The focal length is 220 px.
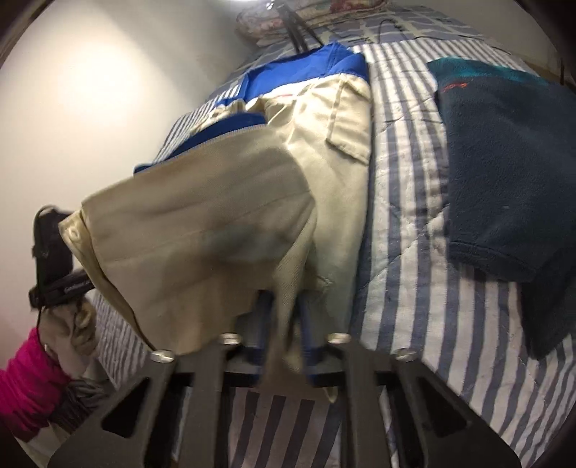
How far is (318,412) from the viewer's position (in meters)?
0.116

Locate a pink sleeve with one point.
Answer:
(25,388)

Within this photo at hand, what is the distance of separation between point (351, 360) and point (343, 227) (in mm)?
104

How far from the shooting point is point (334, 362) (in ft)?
0.221

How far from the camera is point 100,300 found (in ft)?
1.137

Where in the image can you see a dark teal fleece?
(503, 172)

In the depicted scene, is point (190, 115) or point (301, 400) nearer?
point (301, 400)

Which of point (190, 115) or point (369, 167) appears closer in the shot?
point (369, 167)

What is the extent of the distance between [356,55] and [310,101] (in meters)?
0.161

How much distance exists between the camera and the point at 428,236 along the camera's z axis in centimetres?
13.6

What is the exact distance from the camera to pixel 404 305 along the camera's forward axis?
4.91 inches

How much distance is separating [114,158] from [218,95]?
33.8 cm

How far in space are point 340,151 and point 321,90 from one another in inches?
4.54

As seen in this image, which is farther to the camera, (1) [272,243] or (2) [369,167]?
(2) [369,167]

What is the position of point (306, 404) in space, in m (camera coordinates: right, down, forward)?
(0.016, 0.116, 0.122)

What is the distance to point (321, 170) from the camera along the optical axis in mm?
175

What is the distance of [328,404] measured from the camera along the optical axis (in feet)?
0.382

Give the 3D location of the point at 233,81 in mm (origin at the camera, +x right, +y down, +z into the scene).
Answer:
(-175, -555, 622)

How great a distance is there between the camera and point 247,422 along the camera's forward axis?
0.132 metres
